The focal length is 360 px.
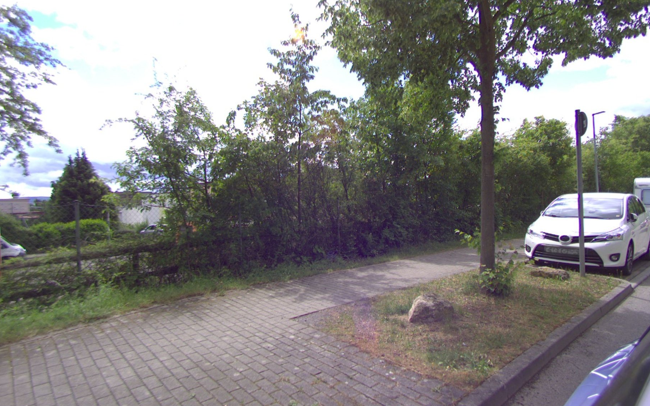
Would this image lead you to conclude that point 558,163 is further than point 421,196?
Yes

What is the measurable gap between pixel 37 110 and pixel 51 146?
448 mm

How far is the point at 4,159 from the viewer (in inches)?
175

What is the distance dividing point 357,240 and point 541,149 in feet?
35.4

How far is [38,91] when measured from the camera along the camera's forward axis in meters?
4.35

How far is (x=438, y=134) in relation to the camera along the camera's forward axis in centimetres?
1180

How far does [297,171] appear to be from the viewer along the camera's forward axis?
8279 mm

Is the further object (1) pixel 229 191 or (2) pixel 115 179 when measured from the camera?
(1) pixel 229 191

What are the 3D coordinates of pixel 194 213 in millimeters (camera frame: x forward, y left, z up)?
(6280, 2323, -185)

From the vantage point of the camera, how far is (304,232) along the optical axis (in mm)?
8511

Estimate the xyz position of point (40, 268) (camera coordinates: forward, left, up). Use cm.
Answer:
(537, 437, -96)

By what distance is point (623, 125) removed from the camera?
31.7m

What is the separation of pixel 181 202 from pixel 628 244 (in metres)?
8.34

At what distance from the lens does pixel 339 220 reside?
29.6 feet

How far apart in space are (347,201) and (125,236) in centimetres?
447

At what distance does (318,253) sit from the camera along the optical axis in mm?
8472

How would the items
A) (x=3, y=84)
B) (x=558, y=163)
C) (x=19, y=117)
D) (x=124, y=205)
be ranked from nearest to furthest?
(x=3, y=84) → (x=19, y=117) → (x=124, y=205) → (x=558, y=163)

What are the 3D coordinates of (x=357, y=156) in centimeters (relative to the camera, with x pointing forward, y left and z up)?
(1057, -97, 134)

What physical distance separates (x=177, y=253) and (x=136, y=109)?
253cm

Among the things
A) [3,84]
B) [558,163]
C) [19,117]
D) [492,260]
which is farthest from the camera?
[558,163]

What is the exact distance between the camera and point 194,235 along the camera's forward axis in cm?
627

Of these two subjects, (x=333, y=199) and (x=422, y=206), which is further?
(x=422, y=206)

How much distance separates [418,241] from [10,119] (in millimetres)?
9957
